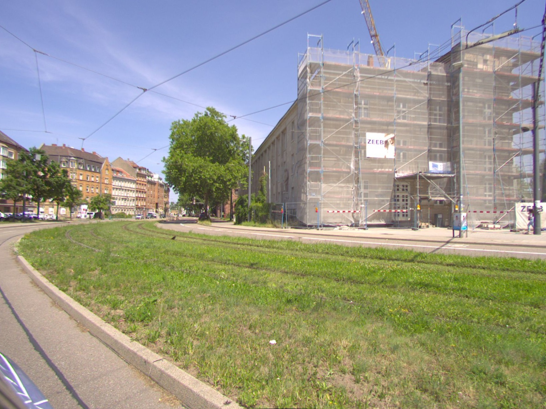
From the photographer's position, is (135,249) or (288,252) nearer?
(288,252)

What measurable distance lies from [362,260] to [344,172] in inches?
676

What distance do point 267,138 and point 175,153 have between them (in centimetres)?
1325

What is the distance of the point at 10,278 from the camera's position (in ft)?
25.8

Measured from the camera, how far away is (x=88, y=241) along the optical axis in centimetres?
1741

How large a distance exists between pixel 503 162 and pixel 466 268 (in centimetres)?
2613

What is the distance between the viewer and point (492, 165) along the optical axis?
2881 centimetres

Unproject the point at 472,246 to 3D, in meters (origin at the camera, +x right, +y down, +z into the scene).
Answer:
(8.31, 1.71, 13.95)

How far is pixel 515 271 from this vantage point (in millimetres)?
7937

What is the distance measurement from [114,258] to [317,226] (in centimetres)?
1791

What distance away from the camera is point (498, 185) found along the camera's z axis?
28.7 m

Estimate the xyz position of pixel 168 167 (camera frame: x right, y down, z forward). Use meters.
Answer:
(-14.77, -5.11, 48.62)

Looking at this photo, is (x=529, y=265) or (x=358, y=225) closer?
(x=529, y=265)

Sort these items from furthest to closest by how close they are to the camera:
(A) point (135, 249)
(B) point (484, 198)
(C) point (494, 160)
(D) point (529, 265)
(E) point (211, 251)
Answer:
(C) point (494, 160), (B) point (484, 198), (A) point (135, 249), (E) point (211, 251), (D) point (529, 265)

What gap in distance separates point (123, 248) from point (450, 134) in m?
27.8

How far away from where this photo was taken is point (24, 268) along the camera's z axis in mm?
8915

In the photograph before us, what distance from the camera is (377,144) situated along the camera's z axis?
86.9 ft

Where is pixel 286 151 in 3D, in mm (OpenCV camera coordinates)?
(1619, -5856, 38903)

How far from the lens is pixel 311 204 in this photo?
99.2 feet

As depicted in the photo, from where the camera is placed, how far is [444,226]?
29.1 m

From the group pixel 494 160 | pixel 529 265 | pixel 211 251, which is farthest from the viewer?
pixel 494 160

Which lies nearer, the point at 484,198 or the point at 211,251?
the point at 211,251

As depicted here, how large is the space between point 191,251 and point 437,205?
80.0 ft
